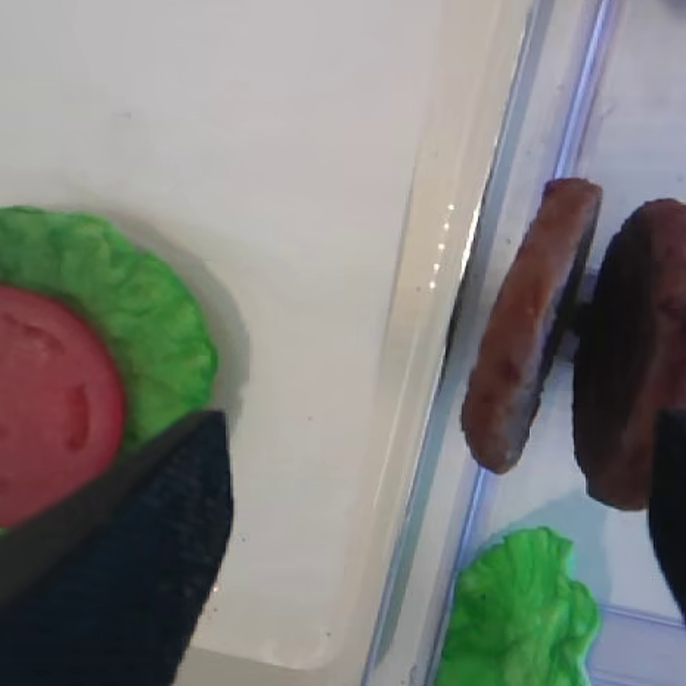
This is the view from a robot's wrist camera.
Operator: need to line the fingers up with the lettuce at (524, 623), which way, left or right?
Robot: right
Operator: Given the gripper's current pointing direction, how far ahead of the fingertips is the lettuce at (524, 623) (millimetres)?
Robot: 91
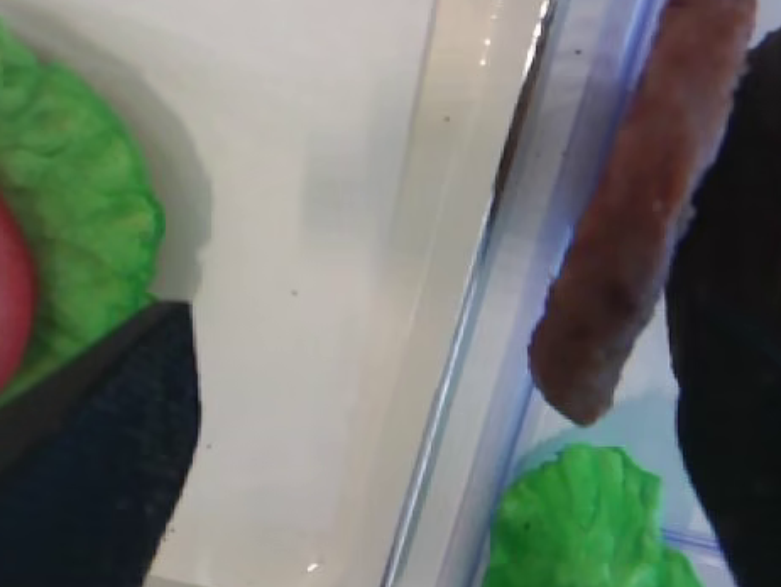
Operator: need to line the fingers up with the patty at (607, 288), which way, left or right?
Robot: right
Operator: Given the gripper's current pointing direction, how far ahead of the fingertips is the lettuce at (577, 548) (millimetres)?
Robot: 68
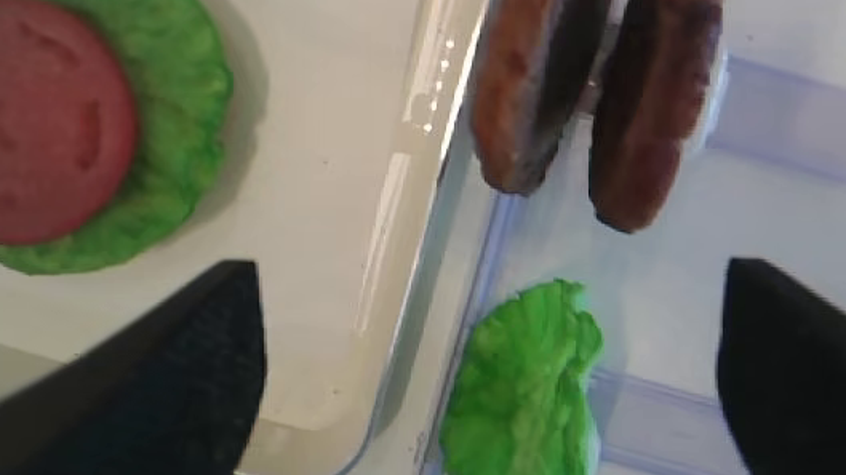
Operator: Given the gripper's current pointing direction, how far ahead of the fingertips is the lettuce at (518, 431) (millimetres)?
Robot: 111
